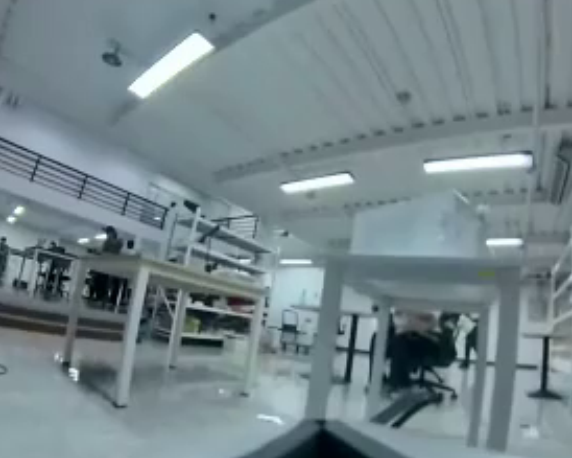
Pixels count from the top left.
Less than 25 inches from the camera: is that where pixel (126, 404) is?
No
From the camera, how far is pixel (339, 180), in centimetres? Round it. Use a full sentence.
The range from the camera to pixel (339, 180) is 402 centimetres.
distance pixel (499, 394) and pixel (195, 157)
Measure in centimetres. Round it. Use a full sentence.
Pixel (499, 394) and pixel (195, 157) sit about 464 centimetres from each other.
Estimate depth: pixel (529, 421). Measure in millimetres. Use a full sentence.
Along the camera's viewing axis, pixel (529, 421) is 1583 millimetres out.
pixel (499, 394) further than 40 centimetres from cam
Yes
